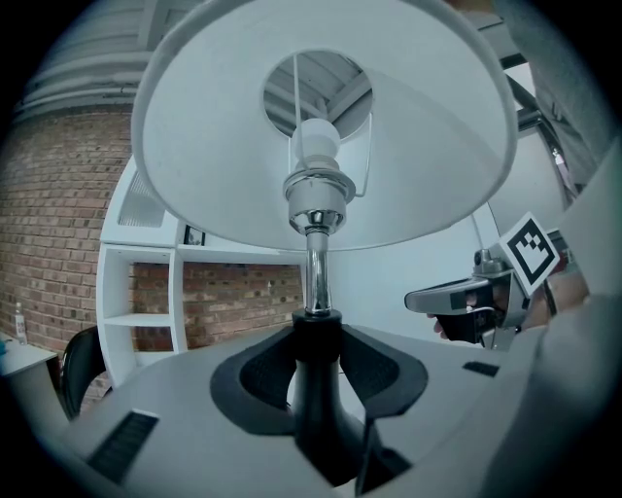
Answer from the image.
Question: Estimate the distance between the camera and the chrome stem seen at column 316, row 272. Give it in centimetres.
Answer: I'd say 10.1 cm.

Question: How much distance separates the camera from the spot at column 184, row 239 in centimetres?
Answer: The camera is 52.9 cm from the spot at column 184, row 239.

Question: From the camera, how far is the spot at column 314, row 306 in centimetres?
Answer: It's roughly 9.9 cm from the lens.

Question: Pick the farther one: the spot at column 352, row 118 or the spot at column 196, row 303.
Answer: It would be the spot at column 352, row 118.

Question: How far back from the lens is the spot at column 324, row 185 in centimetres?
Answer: Approximately 9.6 cm.

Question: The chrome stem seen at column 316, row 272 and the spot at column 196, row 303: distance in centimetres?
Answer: It comes to 81.2 cm.

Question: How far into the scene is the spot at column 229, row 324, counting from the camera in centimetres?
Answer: I'd estimate 68.0 cm.

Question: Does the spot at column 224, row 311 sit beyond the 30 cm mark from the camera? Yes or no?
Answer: Yes.

